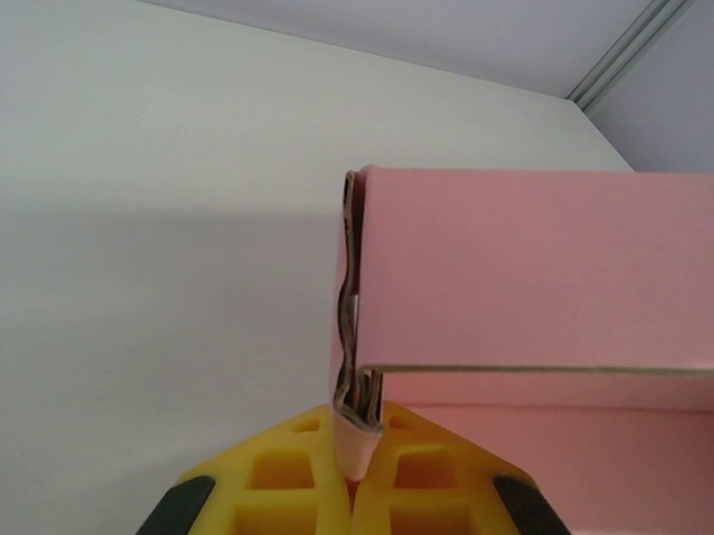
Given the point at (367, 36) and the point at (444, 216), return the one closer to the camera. the point at (444, 216)
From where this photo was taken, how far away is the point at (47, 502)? 16.9 centimeters
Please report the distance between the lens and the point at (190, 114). 33.3 centimeters
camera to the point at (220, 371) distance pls 22.7 centimeters
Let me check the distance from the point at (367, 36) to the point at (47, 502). 54.5 centimeters
